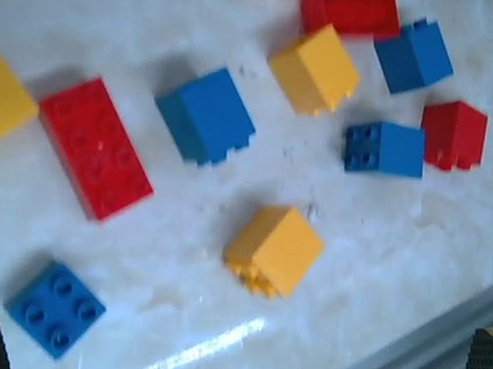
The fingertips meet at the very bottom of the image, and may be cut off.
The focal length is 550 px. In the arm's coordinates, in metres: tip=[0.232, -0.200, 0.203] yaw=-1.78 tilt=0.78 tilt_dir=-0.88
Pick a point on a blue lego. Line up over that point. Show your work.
Blue lego: at (55, 308)
Spot straight below the gripper: (24, 268)
Error right in the picture ~ 0.012 m
Error up in the picture ~ -0.017 m
Picture right, in the arm's axes = (cos(yaw), sin(yaw)) = (cos(-1.78), sin(-1.78)) = (-0.208, -0.978)
Picture up, in the arm's axes = (-sin(yaw), cos(yaw)) = (0.978, -0.208)
Move = error right * picture right + error up * picture up = 0.012 * (-0.208, -0.978) + (-0.017) * (0.978, -0.208) = (-0.019, -0.008) m
New position = tip + move = (0.232, -0.200) + (-0.019, -0.008) = (0.213, -0.208) m
Length of the move = sqrt((-0.019)**2 + (-0.008)**2) = 0.021 m
Already lined up (within 0.02 m)? 0.021 >= 0.02, so no
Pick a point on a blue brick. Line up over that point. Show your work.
Blue brick: at (414, 60)
Spot straight below the gripper: (24, 268)
Error right in the picture ~ 0.229 m
Error up in the picture ~ 0.129 m
Picture right, in the arm's axes = (cos(yaw), sin(yaw)) = (cos(-1.78), sin(-1.78)) = (-0.208, -0.978)
Picture up, in the arm's axes = (-sin(yaw), cos(yaw)) = (0.978, -0.208)
Move = error right * picture right + error up * picture up = 0.229 * (-0.208, -0.978) + 0.129 * (0.978, -0.208) = (0.079, -0.251) m
New position = tip + move = (0.232, -0.200) + (0.079, -0.251) = (0.311, -0.451) m
Length of the move = sqrt(0.079**2 + (-0.251)**2) = 0.263 m
Already lined up (within 0.02 m)? 0.263 >= 0.02, so no
